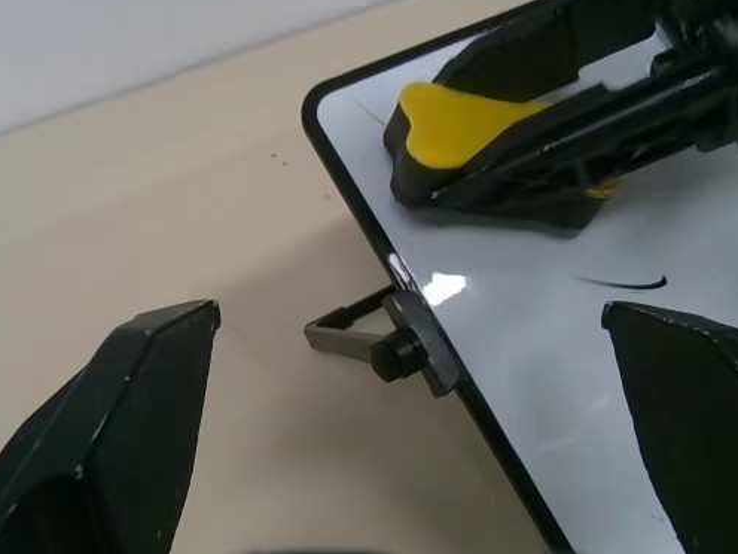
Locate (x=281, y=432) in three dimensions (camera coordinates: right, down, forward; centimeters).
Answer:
(-3.8, 6.8, 25.8)

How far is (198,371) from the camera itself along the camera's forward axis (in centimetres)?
9.3

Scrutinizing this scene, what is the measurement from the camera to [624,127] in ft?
0.45

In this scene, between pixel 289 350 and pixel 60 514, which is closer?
pixel 60 514

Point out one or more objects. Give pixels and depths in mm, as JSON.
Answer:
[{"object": "small knob", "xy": [402, 350], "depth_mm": 170}]

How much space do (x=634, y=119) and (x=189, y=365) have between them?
113 millimetres

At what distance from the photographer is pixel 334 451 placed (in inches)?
9.71

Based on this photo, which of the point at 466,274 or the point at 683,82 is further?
the point at 466,274

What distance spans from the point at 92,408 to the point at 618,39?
17.6 centimetres

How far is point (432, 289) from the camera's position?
0.595 feet

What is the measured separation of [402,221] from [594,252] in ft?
0.22

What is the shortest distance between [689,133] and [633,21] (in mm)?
50

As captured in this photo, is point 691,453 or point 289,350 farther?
point 289,350

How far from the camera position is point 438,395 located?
17.3cm

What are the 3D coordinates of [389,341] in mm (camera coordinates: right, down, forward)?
(6, 19, 172)

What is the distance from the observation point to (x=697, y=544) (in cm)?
7.9

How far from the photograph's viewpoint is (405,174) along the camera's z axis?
0.16m

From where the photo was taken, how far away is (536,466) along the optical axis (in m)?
0.17
